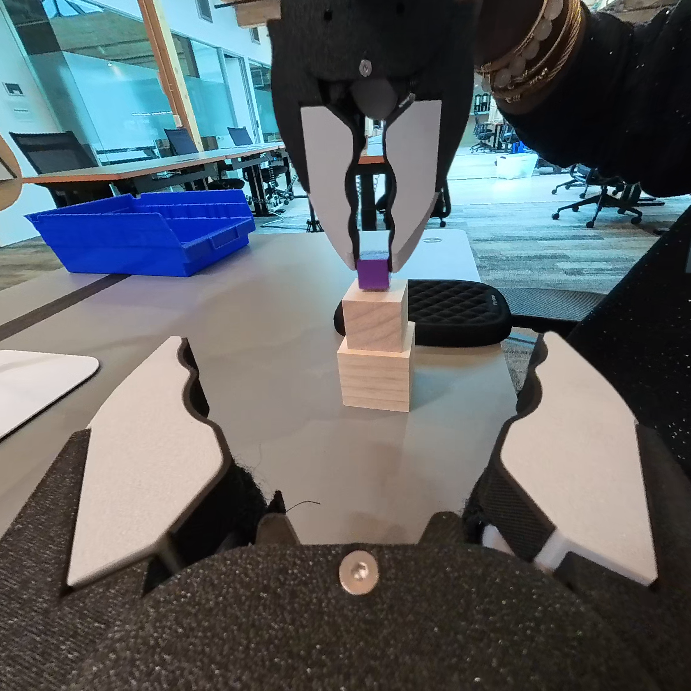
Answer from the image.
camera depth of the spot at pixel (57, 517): 0.065 m
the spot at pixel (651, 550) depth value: 0.053 m
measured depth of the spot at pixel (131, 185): 2.135 m
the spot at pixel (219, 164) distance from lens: 3.181 m
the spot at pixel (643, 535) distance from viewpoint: 0.055 m
